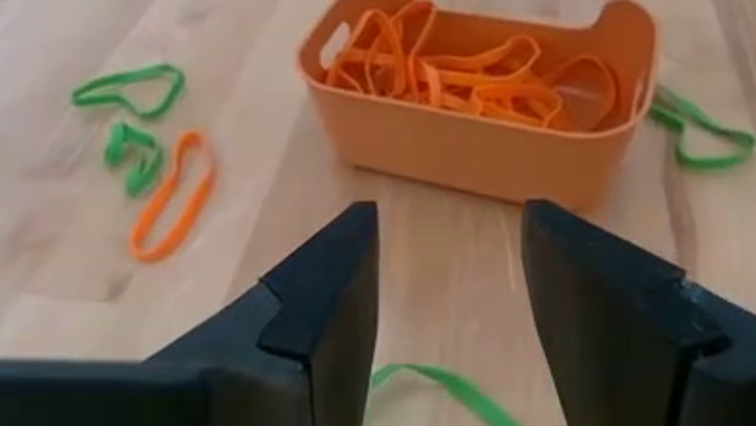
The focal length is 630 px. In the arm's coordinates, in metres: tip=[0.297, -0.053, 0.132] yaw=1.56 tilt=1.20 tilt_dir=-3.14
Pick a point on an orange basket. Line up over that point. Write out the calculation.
Orange basket: pixel (499, 159)
Spot straight below the gripper: below the picture
Gap right in the picture: about 0.030 m
Gap up in the picture: about 0.120 m
Picture right, in the arm's axes = (cos(yaw), sin(yaw)) = (cos(1.56), sin(1.56)) = (0.011, 1.000)
Picture up, in the arm's axes = (-sin(yaw), cos(yaw)) = (-1.000, 0.011)
Move = gap right * picture right + gap up * picture up = 0.030 * (0.011, 1.000) + 0.120 * (-1.000, 0.011) = (-0.120, 0.031) m
Goal = tip + move = (0.297, -0.053) + (-0.120, 0.031) = (0.177, -0.022) m
Distance to move = sqrt((-0.120)^2 + 0.031^2) = 0.124 m
Lined up to begin with (within 0.02 m)? 0.124 >= 0.02, so no
